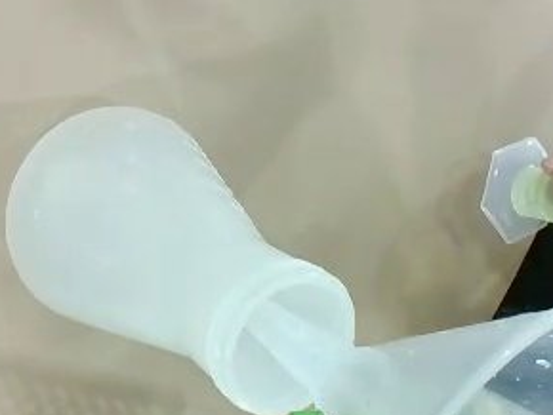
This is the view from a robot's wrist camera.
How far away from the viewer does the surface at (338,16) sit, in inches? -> 14.9
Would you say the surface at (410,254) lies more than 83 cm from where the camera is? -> no
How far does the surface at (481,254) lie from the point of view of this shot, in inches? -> 19.6
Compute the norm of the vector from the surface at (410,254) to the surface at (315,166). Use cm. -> 10.6
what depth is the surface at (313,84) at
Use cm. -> 38.1
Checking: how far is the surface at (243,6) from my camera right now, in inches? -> 13.6
